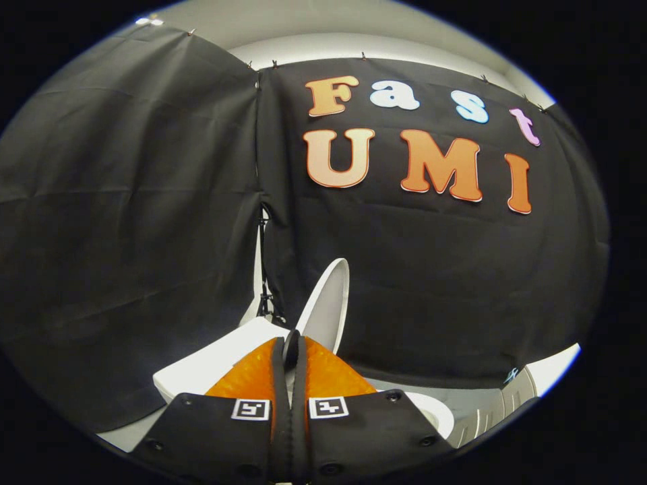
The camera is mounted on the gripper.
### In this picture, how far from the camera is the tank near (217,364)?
343 mm

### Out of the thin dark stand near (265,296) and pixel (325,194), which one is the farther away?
The thin dark stand near (265,296)

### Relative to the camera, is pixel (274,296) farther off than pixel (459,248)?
Yes

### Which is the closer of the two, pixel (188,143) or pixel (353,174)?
Pixel (188,143)

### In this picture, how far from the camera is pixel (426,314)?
1096 mm

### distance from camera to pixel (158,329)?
636 mm

